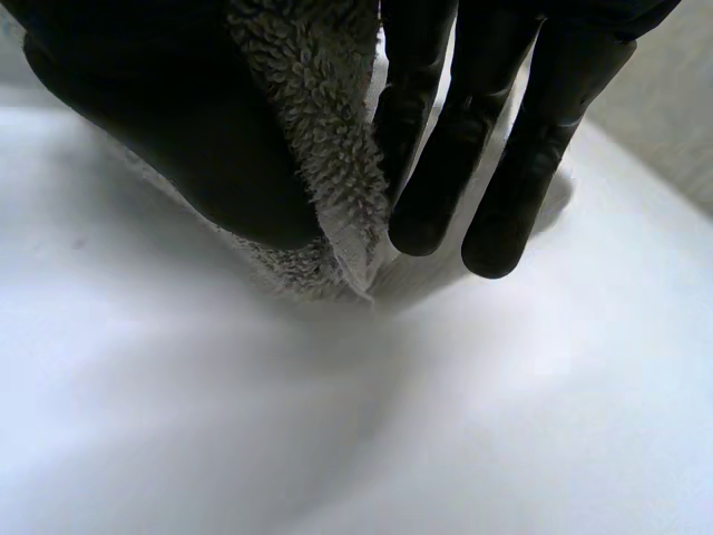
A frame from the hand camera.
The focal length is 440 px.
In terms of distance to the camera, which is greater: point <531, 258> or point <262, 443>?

point <531, 258>

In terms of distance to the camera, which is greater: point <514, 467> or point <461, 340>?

point <461, 340>

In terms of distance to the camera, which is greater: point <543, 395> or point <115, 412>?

point <543, 395>

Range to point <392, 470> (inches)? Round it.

7

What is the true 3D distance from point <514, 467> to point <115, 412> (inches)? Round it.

7

